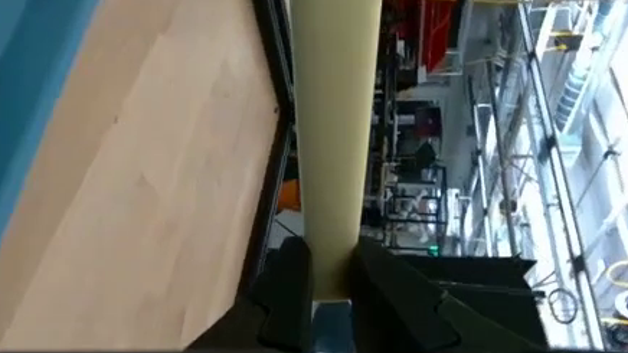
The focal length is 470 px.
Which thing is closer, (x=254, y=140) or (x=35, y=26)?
(x=35, y=26)

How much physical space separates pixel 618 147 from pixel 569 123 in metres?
0.423

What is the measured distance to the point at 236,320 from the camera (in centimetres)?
6.5

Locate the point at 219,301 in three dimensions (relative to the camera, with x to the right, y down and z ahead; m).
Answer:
(-0.101, 0.132, 0.484)

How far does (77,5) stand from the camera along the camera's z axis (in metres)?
0.223

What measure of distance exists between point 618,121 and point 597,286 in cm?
130.2

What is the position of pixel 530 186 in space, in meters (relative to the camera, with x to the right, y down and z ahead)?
(1.875, 0.088, 4.164)

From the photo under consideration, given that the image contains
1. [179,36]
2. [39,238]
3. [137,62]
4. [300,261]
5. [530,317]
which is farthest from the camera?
[530,317]

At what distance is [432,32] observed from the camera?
384.6cm

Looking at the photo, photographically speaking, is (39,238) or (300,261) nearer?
(300,261)

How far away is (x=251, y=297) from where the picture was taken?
0.073 metres

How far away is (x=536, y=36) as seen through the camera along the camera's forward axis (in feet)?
13.865

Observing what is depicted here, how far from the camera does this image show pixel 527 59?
13.858 feet

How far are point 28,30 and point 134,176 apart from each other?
130 millimetres

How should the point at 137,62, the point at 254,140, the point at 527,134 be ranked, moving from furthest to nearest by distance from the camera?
the point at 527,134 > the point at 254,140 > the point at 137,62

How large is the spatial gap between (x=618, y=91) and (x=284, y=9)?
402.7cm

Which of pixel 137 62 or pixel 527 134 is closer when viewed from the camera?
pixel 137 62

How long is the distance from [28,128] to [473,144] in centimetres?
442.4

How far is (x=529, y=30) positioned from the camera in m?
4.176

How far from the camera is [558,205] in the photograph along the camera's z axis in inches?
156.08

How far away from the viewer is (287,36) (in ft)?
2.092

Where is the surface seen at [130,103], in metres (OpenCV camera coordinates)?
(-0.127, -0.050, 0.309)

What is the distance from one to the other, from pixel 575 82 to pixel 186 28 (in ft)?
14.100
